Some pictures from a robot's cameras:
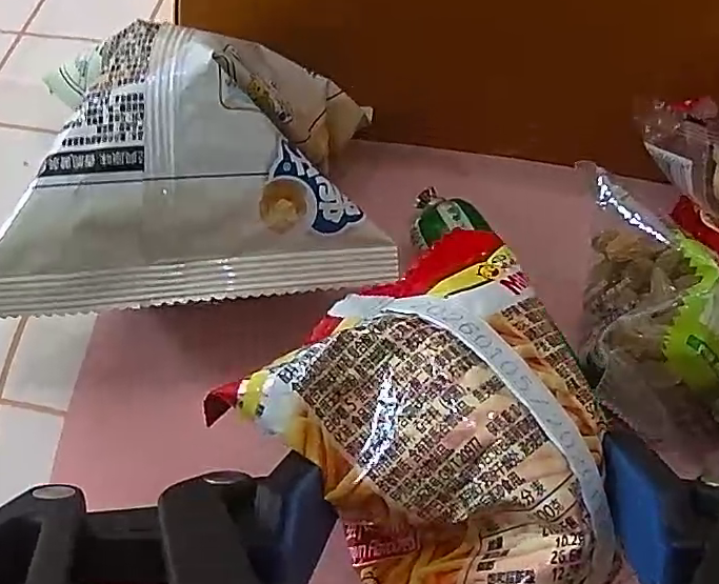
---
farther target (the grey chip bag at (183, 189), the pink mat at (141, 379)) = The pink mat
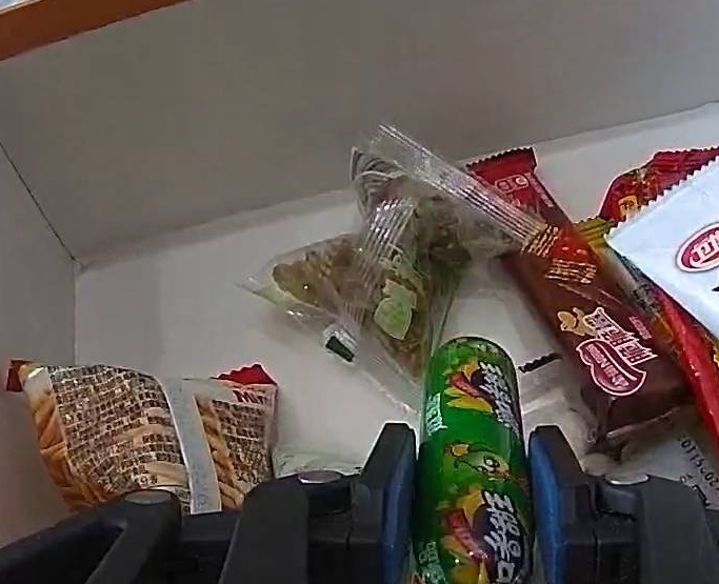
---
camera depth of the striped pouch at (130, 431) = 18.8 cm
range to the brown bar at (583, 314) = 21.9 cm
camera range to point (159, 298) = 27.5 cm
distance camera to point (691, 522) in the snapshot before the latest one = 9.6 cm
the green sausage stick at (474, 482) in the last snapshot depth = 13.4 cm
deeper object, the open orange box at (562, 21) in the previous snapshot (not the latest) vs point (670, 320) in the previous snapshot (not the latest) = The open orange box at (562, 21) in the previous snapshot (not the latest)
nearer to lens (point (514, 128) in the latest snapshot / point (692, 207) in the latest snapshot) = Point (692, 207) in the latest snapshot
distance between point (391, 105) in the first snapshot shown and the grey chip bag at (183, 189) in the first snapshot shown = 9.5 cm
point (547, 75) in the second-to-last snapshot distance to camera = 22.9 cm
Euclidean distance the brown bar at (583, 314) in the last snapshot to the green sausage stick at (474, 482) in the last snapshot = 10.0 cm
